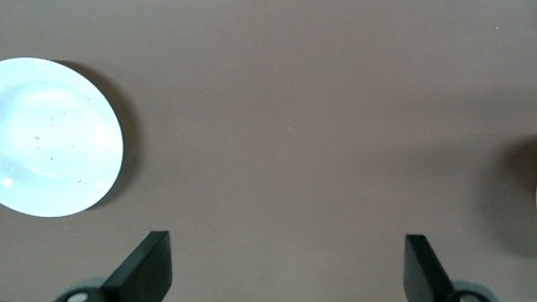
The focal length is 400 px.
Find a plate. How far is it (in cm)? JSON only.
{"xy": [52, 127], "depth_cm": 55.9}
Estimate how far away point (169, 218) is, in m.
0.595
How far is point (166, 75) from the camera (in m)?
0.550
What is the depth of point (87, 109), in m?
0.550
